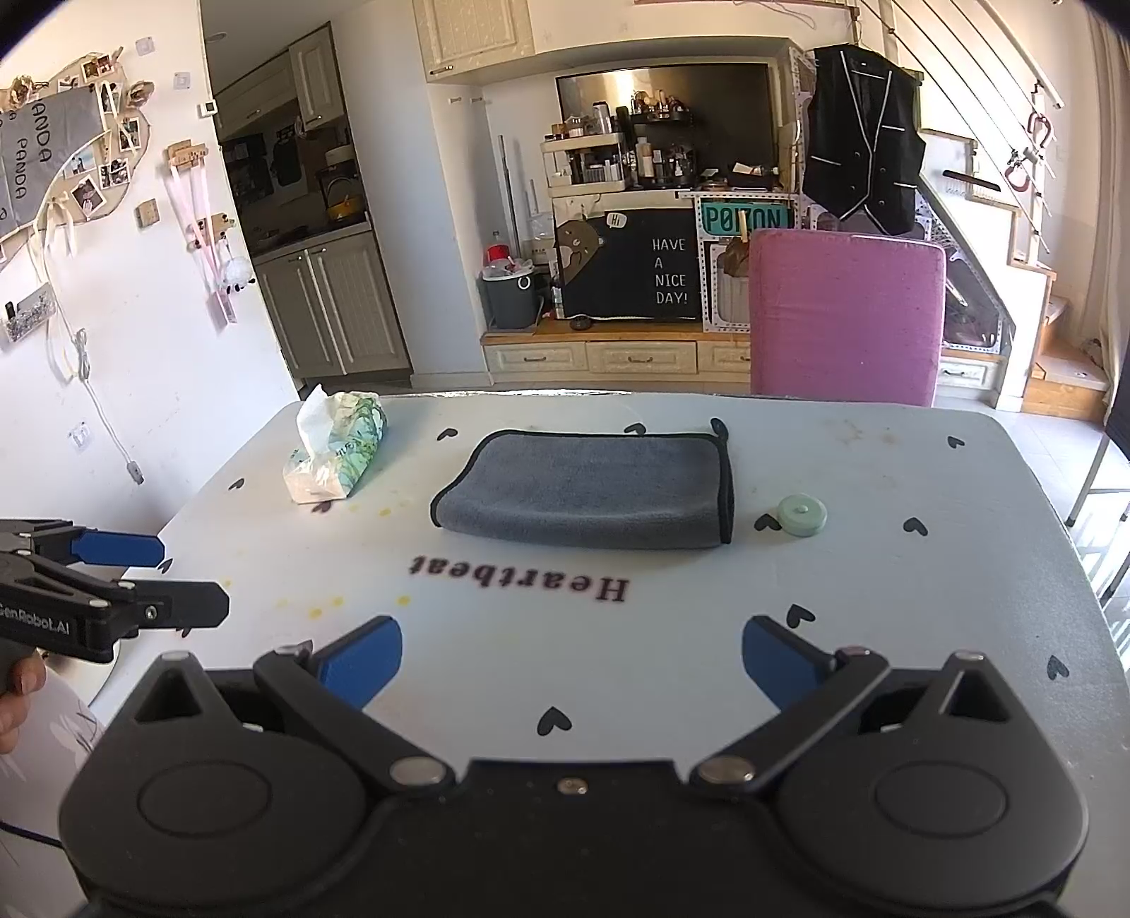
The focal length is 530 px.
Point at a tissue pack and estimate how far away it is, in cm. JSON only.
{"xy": [339, 428], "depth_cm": 63.5}
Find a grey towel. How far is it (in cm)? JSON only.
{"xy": [539, 489], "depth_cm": 55.9}
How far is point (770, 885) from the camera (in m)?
0.037
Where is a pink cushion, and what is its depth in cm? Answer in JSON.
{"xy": [845, 313], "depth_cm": 160.3}
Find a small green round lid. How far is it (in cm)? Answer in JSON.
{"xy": [802, 514], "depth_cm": 46.9}
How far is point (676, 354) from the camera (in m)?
2.140
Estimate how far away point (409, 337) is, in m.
2.428
